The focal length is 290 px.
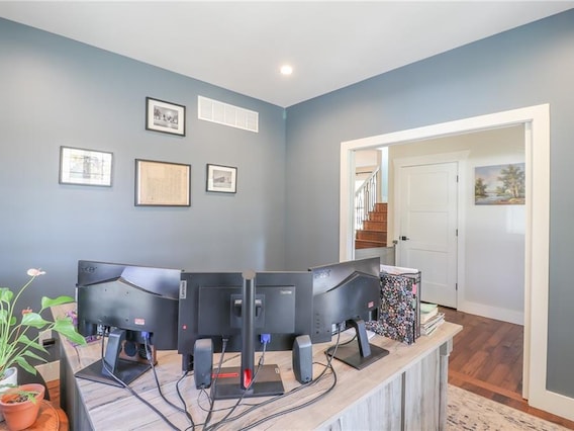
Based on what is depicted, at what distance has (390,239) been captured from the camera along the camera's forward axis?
15.6 feet

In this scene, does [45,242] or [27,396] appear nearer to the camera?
[27,396]

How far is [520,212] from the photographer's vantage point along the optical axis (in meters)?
3.63

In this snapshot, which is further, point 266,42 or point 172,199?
point 172,199

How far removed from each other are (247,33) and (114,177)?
162cm

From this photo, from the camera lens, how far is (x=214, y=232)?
3185 mm

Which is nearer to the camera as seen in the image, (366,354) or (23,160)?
(366,354)

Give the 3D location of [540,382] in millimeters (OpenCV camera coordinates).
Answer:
(1752, 1162, 2107)

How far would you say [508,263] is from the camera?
3714 mm

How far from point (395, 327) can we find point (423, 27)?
210 cm

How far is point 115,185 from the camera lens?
2.50m

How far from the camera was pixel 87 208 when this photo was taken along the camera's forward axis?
7.75ft

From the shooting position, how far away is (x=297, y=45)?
7.77 ft

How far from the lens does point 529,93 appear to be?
2.15 meters

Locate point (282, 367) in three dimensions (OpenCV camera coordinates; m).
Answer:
(-0.02, 0.66, 1.26)

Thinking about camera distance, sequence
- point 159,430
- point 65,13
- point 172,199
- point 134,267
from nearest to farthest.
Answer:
point 159,430
point 134,267
point 65,13
point 172,199

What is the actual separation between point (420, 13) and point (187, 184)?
2.39 meters

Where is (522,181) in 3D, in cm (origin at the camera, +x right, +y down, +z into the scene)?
(283, -41, 364)

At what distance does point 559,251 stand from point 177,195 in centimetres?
307

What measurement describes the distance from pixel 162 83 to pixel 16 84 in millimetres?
1092

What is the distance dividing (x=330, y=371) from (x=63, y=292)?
2.22m

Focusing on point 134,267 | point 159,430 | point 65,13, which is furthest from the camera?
point 65,13

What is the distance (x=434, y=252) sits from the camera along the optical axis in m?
4.31
